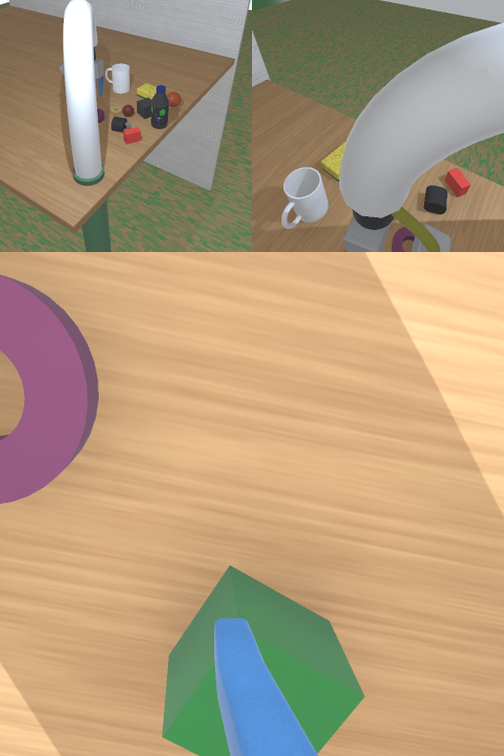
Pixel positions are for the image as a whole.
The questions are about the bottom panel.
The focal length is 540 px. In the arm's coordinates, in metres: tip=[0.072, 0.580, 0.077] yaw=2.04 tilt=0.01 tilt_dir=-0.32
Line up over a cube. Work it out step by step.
Cube: at (286, 653)
Spot straight below the gripper: (119, 550)
Offset right in the picture ~ 0.054 m
Offset up in the picture ~ -0.014 m
Picture right, in the arm's axes = (cos(yaw), sin(yaw)) = (cos(2.04), sin(2.04)) = (-0.452, 0.892)
Picture up, in the arm's axes = (-sin(yaw), cos(yaw)) = (-0.892, -0.452)
Move = offset right * picture right + offset up * picture up = 0.054 * (-0.452, 0.892) + (-0.014) * (-0.892, -0.452) = (-0.012, 0.054) m
New position = tip + move = (0.072, 0.580) + (-0.012, 0.054) = (0.060, 0.634) m
Length of the move = sqrt((-0.012)**2 + 0.054**2) = 0.055 m
Lined up before moving (within 0.02 m)? 0.055 >= 0.02, so no
